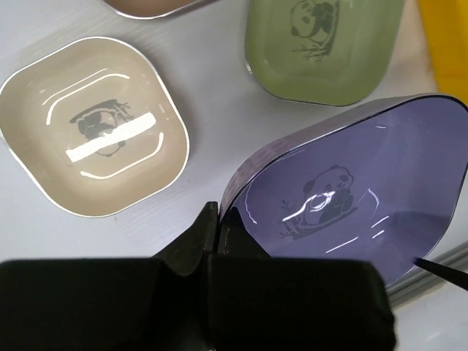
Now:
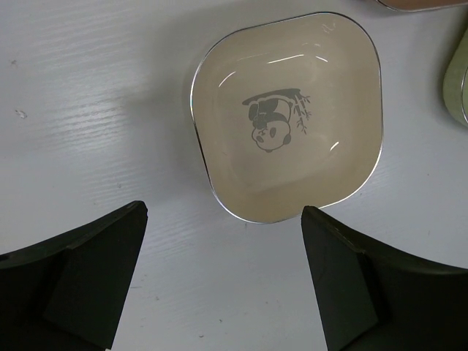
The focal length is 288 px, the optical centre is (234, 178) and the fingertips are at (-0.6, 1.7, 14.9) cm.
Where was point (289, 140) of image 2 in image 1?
[123, 142]
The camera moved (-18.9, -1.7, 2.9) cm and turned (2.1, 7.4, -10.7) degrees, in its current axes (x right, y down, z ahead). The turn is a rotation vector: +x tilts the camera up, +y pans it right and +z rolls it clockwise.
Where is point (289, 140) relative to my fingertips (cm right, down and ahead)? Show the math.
Same point in image 1: (123, 142)
Lens distortion: small
Corrected for the turn = (123, 142) rotated by (-2.1, -7.4, 10.7) degrees = (87, 126)
Parallax in x = 87 − 289 = -202 px
Pixels from centre = 87 − 234 = -147 px
Depth = (focal length × move right − pixels from centre × move ahead) ÷ parallax = (288 × (-18.9) − (-147) × 2.9) ÷ (-202) = (-5443.2 − (-426.3)) ÷ (-202) = -5016.9 ÷ (-202) = 24.8 cm
Right of the camera = (x − centre x) × depth ÷ focal length = (289 − 234) × 24.8 ÷ 288 = 4.7 cm
Down from the camera = (y − centre y) × depth ÷ focal length = (140 − 178) × 24.8 ÷ 288 = -3.3 cm
From the fingertips = (right, down, depth) − fingertips = (4.7, -3.3, 24.8) − (-0.6, 1.7, 14.9) = (5.3, -5.0, 9.9) cm
Between the fingers? no
